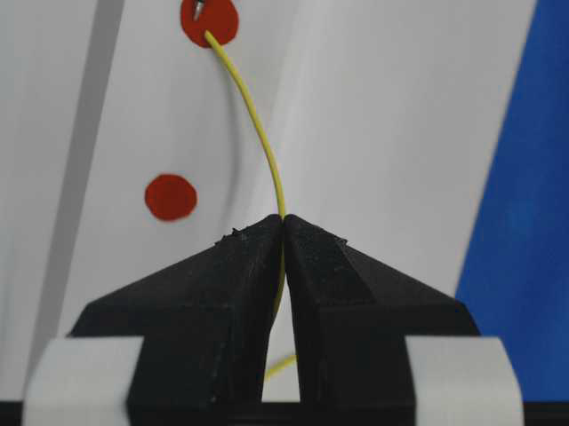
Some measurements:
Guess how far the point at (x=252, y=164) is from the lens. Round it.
18 centimeters
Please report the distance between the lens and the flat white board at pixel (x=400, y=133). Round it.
21 centimeters
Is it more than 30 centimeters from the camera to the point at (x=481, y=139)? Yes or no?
no
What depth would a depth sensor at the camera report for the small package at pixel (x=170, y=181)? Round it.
no small package in view
